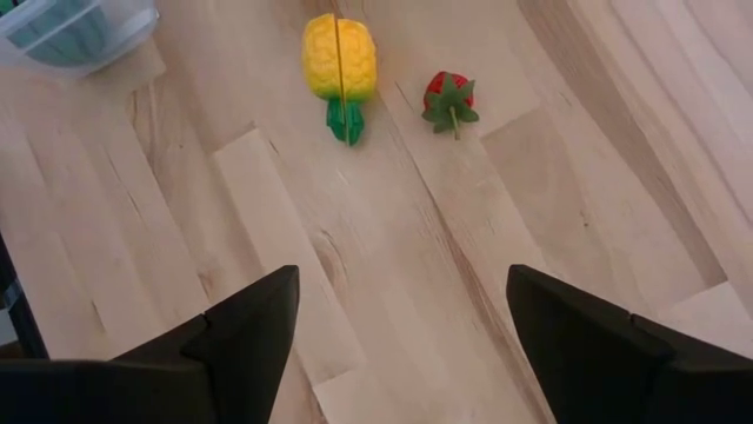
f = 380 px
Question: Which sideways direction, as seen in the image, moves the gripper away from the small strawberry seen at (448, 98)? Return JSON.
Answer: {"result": "left"}

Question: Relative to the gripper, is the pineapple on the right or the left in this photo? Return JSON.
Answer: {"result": "left"}

